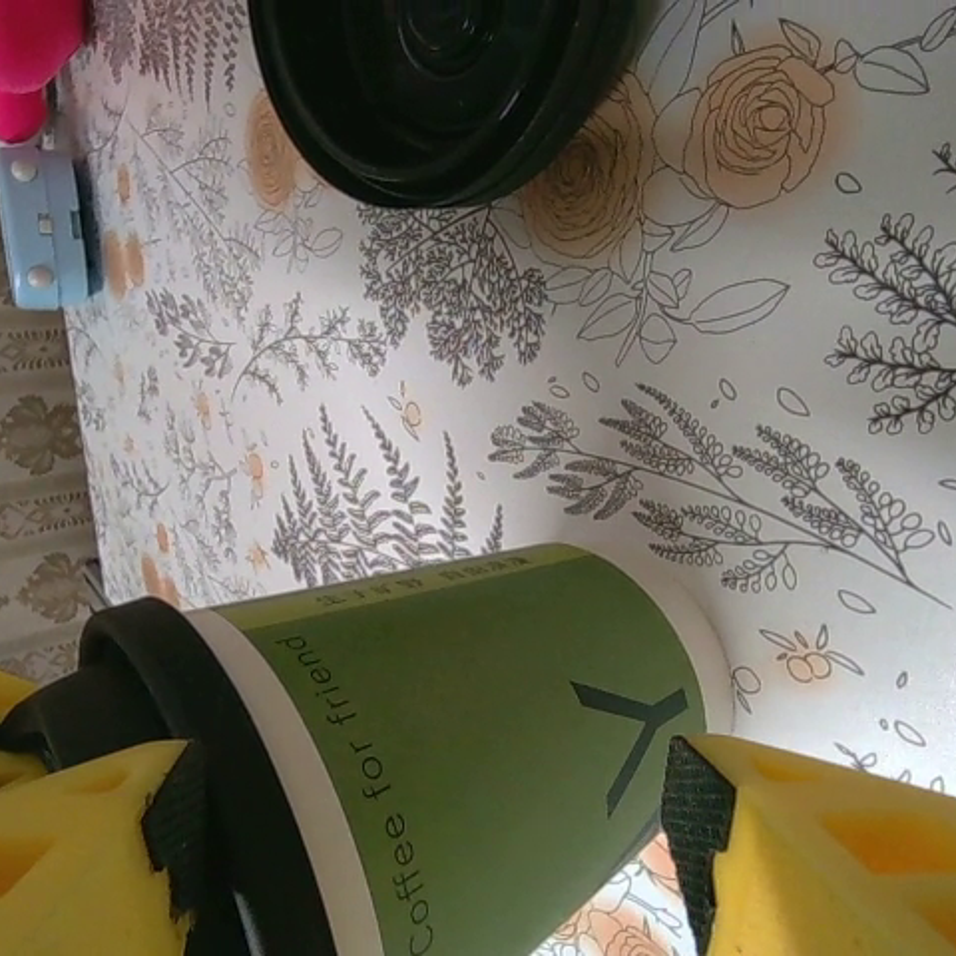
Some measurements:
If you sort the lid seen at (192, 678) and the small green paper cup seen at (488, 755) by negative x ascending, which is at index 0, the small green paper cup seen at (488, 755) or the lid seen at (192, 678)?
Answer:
the small green paper cup
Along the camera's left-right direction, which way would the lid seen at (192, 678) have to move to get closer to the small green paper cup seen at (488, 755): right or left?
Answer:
right
